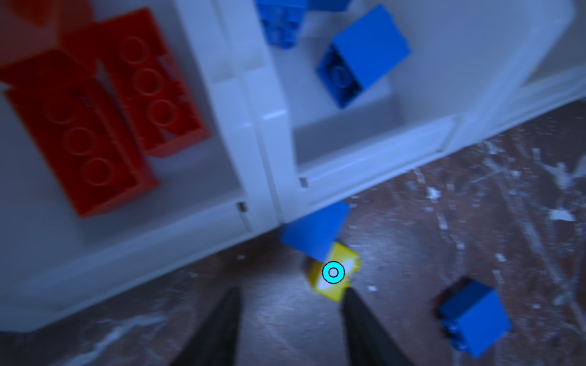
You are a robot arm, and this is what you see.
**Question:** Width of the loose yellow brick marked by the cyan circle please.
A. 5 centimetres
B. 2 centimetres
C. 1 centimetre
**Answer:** B. 2 centimetres

